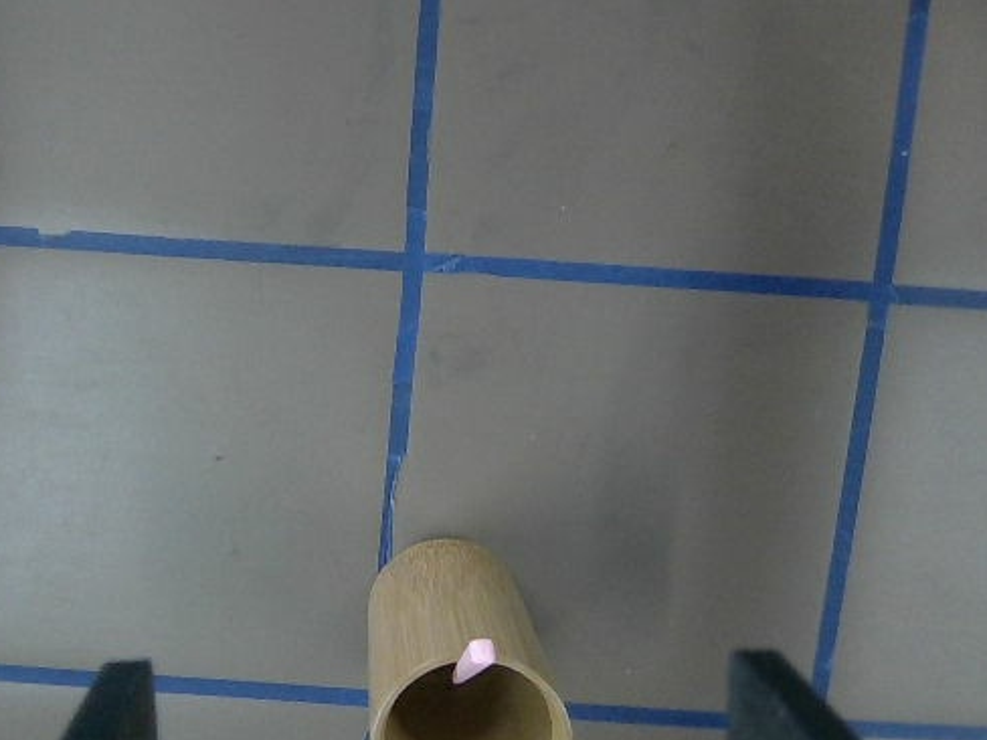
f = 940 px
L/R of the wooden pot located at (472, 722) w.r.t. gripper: Right
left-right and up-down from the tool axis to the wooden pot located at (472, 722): Right: 0.038 metres, down: 0.153 metres
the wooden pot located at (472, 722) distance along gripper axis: 0.275 metres
